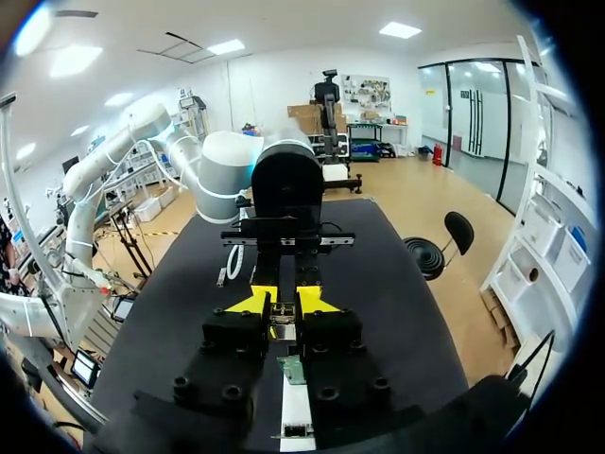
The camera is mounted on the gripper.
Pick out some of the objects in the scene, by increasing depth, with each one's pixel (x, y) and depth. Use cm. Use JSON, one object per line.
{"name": "black office chair", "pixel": [429, 258], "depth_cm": 87.7}
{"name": "white plastic bin", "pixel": [150, 208], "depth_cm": 252.1}
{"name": "white plastic bin", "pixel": [167, 196], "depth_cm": 289.9}
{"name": "cardboard box", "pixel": [298, 111], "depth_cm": 292.5}
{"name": "cardboard box", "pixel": [309, 125], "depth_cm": 301.9}
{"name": "red fire extinguisher", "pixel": [438, 149], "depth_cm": 310.0}
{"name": "white pegboard", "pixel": [363, 93], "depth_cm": 321.5}

